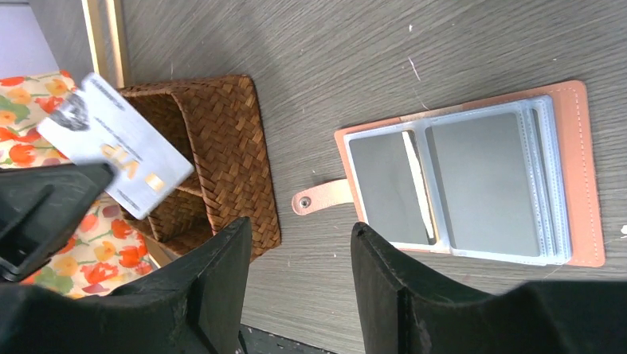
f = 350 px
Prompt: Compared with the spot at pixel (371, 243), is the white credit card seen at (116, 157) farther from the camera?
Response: Yes.

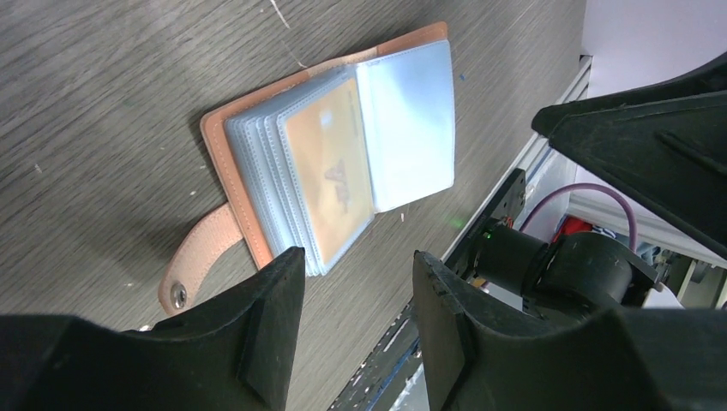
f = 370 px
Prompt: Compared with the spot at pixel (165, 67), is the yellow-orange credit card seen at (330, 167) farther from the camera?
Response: Yes.

